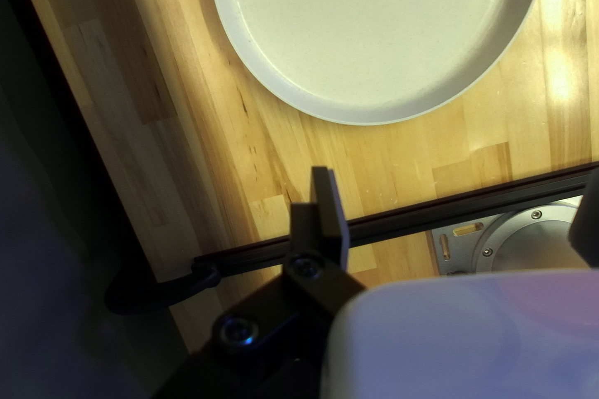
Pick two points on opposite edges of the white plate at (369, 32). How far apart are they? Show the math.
True span ≈ 22.5 cm
Edge pixels: (229, 38), (512, 38)
Apparent span = 512 - 229 = 283 px
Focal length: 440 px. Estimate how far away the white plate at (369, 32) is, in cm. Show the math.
Distance from the camera = focal length × true span / apparent span = 440 × 22.5 / 283 = 35.0 cm
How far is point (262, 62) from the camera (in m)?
0.364
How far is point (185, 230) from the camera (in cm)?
43.6
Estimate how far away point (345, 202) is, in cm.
42.1
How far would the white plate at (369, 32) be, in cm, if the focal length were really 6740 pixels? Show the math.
Distance from the camera = focal length × true span / apparent span = 6740 × 22.5 / 283 = 535.9 cm
